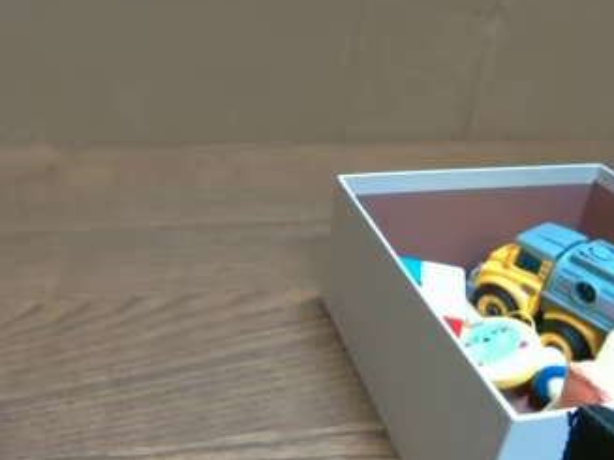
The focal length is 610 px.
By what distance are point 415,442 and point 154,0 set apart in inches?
16.66

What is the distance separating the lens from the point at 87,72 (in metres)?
0.54

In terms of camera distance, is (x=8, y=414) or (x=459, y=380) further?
(x=8, y=414)

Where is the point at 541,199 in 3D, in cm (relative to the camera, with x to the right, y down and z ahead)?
(15.7, -2.1, 41.8)

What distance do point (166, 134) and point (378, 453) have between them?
0.39 metres

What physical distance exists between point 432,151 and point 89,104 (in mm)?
350

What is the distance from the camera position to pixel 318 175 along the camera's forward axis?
57.2 cm

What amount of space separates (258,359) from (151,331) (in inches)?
2.66

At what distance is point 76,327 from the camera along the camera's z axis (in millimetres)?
360

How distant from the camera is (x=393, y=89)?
2.072ft

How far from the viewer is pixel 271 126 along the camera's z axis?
616 mm

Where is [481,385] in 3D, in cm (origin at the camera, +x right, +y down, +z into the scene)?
(6.4, 5.7, 23.0)

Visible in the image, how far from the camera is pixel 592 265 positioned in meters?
0.35

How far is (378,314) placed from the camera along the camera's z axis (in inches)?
12.59

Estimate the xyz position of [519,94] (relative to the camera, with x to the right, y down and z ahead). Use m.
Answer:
(0.231, -0.148, 0.676)

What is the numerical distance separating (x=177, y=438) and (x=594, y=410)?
0.803ft

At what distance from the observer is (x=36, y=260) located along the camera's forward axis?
413 millimetres

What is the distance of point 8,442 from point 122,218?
8.45 inches

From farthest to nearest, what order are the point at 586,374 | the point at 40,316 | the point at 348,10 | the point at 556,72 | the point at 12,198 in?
the point at 556,72 > the point at 348,10 > the point at 12,198 > the point at 40,316 > the point at 586,374

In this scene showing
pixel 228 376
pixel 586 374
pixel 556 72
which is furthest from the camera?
pixel 556 72

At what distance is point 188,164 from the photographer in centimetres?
56.4

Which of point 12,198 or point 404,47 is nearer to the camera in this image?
point 12,198

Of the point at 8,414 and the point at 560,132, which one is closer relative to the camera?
the point at 8,414
